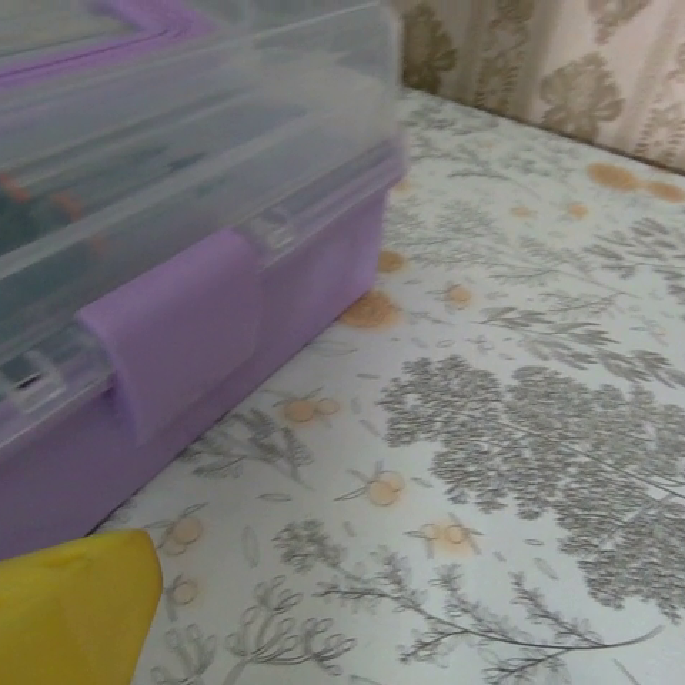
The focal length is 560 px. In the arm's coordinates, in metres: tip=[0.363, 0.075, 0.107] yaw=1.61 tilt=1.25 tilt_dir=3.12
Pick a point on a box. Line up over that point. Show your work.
Box: pixel (183, 243)
Going straight down, the gripper lands: below the picture
Gap right in the picture ≈ -0.066 m
Gap up in the picture ≈ 0.085 m
Picture right, in the arm's axes = (cos(yaw), sin(yaw)) = (cos(1.61), sin(1.61)) = (-0.039, 0.999)
Picture up, in the arm's axes = (-sin(yaw), cos(yaw)) = (-0.999, -0.039)
Move = gap right × picture right + gap up × picture up = -0.066 × (-0.039, 0.999) + 0.085 × (-0.999, -0.039) = (-0.082, -0.069) m
Goal = tip + move = (0.363, 0.075) + (-0.082, -0.069) = (0.281, 0.006) m
Length of the move = √((-0.082)² + (-0.069)²) = 0.107 m
Lined up to begin with (within 0.02 m)? 0.107 ≥ 0.02, so no
